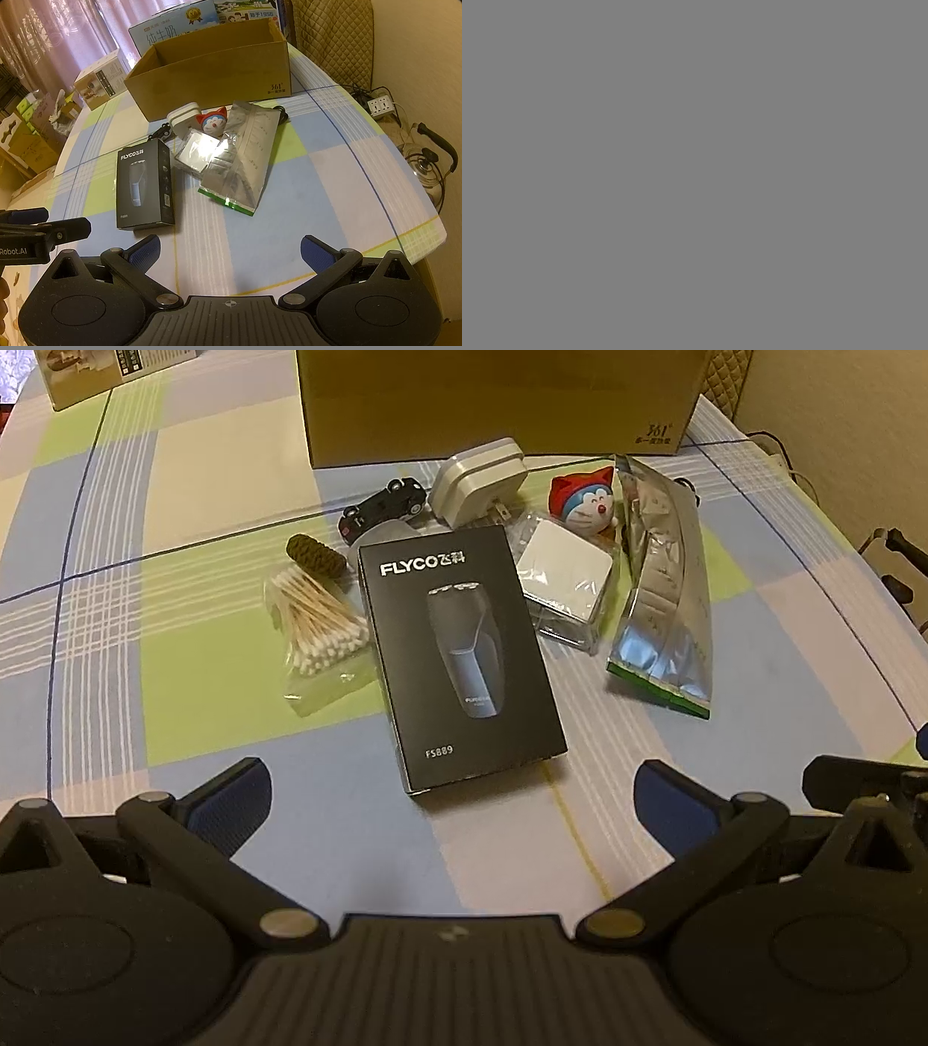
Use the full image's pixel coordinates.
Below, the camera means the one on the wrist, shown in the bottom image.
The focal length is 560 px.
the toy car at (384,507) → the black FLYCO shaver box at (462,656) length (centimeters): 16.9
